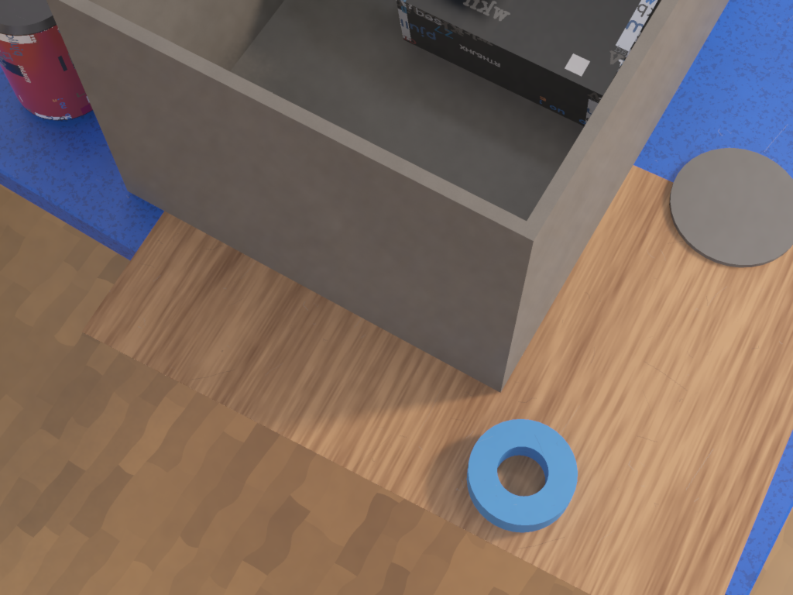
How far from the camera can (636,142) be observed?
31.74 inches

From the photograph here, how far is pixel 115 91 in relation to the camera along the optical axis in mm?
716

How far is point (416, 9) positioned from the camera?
84.3 cm

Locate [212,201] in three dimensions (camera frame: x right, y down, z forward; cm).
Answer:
(-11.9, -6.2, 78.1)

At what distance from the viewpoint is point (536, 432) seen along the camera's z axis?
2.494 feet

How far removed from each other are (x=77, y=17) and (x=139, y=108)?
75 mm

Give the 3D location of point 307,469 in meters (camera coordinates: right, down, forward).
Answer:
(-0.127, 0.245, 1.723)

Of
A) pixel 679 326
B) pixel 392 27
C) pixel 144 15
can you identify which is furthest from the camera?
pixel 392 27

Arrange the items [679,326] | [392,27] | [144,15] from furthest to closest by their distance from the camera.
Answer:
[392,27], [679,326], [144,15]

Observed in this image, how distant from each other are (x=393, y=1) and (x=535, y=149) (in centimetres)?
16.6

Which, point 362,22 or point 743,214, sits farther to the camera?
point 362,22

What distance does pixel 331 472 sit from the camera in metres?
1.720

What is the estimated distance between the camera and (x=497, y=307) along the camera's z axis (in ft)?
2.232

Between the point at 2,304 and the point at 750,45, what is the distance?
1.282m

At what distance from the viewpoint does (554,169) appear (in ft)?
2.811

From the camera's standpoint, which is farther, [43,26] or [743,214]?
[743,214]

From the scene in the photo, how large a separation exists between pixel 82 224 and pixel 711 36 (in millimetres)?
484

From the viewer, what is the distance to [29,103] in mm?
862

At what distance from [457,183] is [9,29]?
1.036 feet

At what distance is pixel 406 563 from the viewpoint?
166.7 cm

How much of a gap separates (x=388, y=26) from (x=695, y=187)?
0.844 ft

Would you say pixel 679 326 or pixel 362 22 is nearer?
pixel 679 326

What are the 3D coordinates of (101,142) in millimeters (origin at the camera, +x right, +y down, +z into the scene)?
(-213, -112, 871)
